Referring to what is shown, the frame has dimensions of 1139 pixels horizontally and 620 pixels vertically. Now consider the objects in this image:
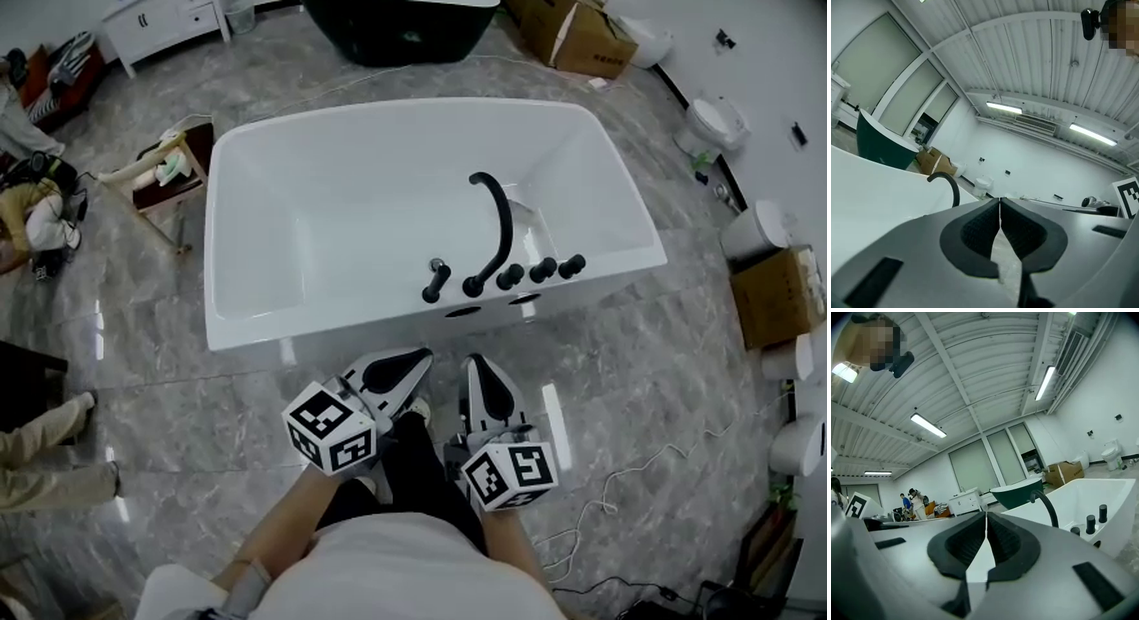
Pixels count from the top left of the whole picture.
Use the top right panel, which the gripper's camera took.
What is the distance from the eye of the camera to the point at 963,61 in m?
2.115

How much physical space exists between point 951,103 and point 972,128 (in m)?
1.434

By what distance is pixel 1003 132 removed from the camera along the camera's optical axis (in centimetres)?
392.9

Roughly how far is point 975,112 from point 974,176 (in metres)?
2.664

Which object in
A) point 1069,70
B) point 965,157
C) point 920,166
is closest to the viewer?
point 1069,70

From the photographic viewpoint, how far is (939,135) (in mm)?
3410

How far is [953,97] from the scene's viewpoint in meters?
3.400

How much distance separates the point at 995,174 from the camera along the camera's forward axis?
3.584 m

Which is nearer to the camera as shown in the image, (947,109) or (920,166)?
(920,166)

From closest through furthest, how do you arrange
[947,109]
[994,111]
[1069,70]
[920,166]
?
[1069,70] < [920,166] < [947,109] < [994,111]

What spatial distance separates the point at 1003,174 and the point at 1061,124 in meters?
2.384

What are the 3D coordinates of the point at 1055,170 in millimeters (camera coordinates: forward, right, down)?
(2769, 2166, 540)

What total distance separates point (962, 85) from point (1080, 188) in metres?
4.992

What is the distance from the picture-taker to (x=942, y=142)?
3.616 metres

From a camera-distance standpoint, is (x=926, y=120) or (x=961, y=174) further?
(x=961, y=174)

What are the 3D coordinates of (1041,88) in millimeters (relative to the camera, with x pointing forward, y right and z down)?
(1768, 1175, -1396)

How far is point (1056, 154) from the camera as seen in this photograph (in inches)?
112.66

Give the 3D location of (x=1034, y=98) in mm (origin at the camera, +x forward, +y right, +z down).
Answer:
(2020, 1133, -1284)

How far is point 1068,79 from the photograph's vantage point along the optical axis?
3.973 feet

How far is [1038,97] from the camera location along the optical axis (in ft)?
6.508

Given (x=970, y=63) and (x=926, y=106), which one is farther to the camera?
(x=926, y=106)

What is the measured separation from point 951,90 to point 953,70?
729 millimetres

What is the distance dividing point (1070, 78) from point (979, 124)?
383.4 centimetres
